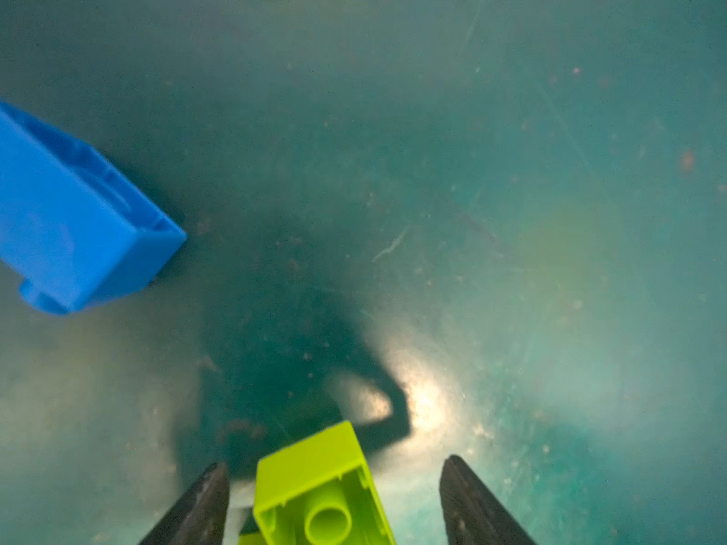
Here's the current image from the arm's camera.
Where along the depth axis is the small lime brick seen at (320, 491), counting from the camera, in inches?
I'd estimate 3.3 in.
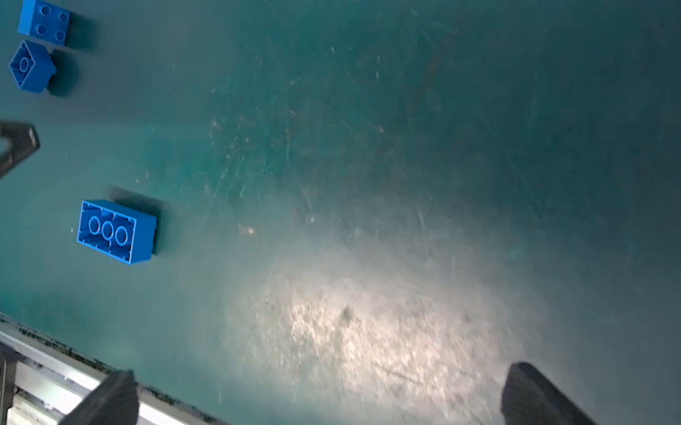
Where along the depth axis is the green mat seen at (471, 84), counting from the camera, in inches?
I'd estimate 8.3 in.
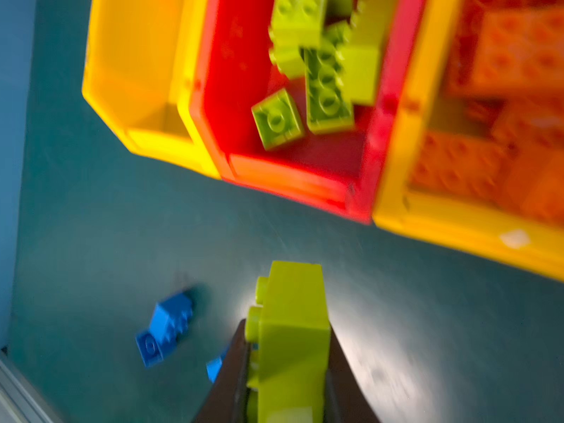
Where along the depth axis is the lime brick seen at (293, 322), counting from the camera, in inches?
I'd estimate 2.6 in.
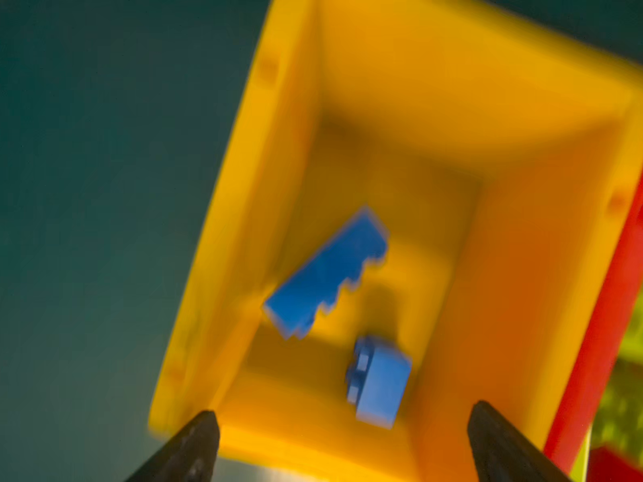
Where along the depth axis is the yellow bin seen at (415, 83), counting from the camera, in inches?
I'd estimate 4.0 in.
